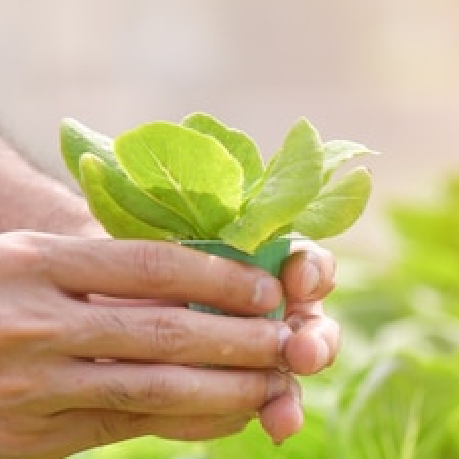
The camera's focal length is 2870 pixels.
1. distance the leafy green vegetable @ <218, 183> and the spot at pixel <183, 311>
(in cm)
4.8 centimetres
2. distance the spot at pixel <372, 441> and the spot at pixel <340, 208>
(in cm)
36.5 centimetres
3. Can you tell how far the leafy green vegetable @ <218, 183> is from the camera in cm?
90.7 centimetres
4. What's the depth of the spot at pixel <256, 173> in this frame in cm?
93.6 centimetres
